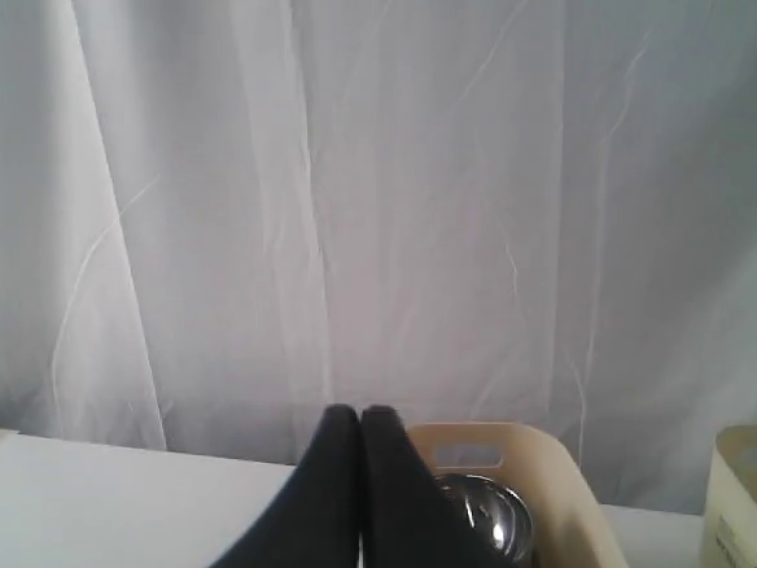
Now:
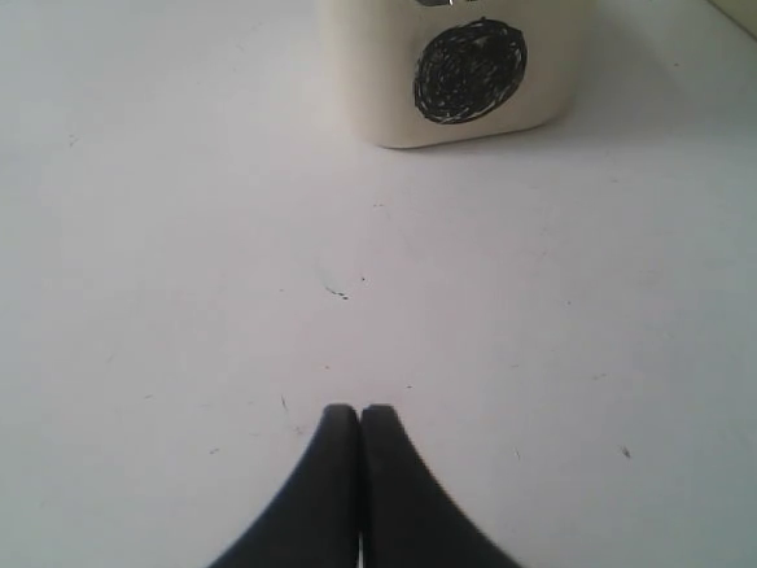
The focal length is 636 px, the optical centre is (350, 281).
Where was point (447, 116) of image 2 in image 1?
out of view
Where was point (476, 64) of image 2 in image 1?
out of view
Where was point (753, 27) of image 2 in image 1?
out of view
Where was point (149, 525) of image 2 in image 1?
out of view
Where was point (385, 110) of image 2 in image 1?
out of view
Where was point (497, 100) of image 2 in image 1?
out of view
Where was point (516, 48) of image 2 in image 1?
out of view
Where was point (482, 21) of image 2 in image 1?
out of view
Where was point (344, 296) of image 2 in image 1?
out of view
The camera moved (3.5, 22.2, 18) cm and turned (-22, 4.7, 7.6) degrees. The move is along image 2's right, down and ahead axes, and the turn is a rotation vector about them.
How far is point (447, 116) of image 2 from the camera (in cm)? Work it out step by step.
Match in image 1: out of view, so can't triangulate
Depth: about 37.7 cm
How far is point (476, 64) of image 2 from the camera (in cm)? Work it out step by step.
Match in image 1: out of view, so can't triangulate
Depth: about 35.3 cm
